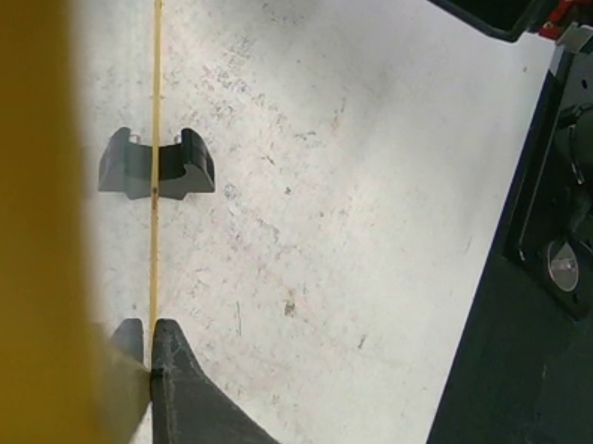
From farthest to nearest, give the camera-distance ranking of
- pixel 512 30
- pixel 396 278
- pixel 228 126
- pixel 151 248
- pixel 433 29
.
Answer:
pixel 433 29
pixel 396 278
pixel 228 126
pixel 151 248
pixel 512 30

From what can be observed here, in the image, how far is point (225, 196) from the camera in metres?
0.26

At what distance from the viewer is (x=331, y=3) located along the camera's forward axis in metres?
0.33

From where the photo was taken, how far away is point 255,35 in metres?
0.29

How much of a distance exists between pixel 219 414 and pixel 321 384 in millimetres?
193

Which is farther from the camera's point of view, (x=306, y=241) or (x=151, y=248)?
(x=306, y=241)

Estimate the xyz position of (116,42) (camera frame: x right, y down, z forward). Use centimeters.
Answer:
(-6.8, -6.8, 24.1)

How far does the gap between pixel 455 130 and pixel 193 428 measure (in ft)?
1.04

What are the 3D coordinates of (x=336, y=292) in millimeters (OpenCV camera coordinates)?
(16, 31, 291)

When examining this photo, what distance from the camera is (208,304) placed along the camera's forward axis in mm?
246

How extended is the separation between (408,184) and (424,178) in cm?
1.4

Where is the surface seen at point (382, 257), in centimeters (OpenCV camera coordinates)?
(3.8, 1.7, 31.5)

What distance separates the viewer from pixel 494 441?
0.34 meters

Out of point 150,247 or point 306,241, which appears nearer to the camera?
point 150,247

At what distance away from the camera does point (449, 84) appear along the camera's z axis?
37.8 centimetres

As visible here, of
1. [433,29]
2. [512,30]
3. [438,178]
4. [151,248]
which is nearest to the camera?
[512,30]

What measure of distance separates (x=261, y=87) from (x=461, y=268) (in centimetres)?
14.3

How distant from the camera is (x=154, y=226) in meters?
0.24

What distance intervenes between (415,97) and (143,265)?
0.19 metres

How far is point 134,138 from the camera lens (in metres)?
0.24

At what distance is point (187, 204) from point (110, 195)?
0.114 feet

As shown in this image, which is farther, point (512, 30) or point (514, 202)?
point (514, 202)

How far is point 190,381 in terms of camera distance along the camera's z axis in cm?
10.0
